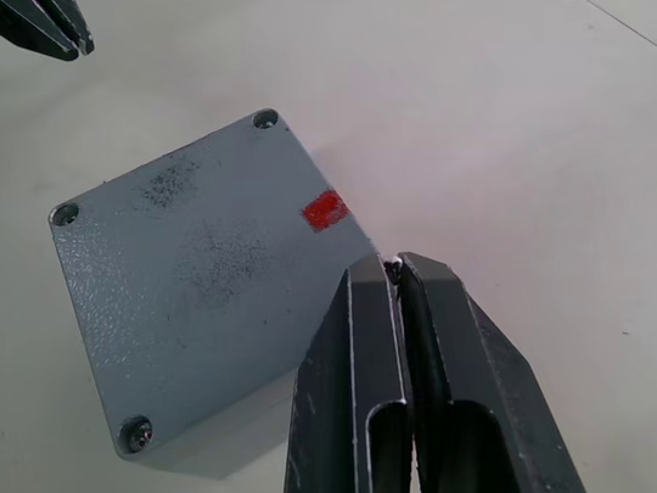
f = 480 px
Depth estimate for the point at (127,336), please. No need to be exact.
~12 centimeters

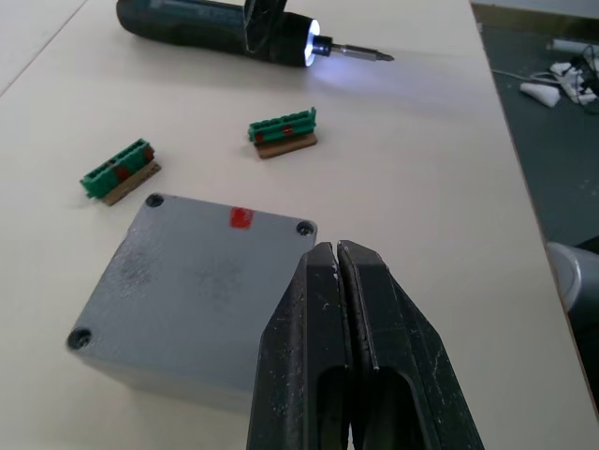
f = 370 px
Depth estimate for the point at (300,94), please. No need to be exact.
~27 centimeters

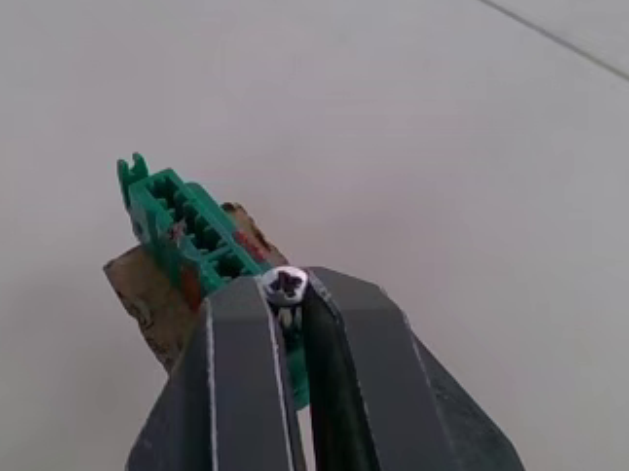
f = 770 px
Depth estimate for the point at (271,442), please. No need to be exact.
~7 centimeters

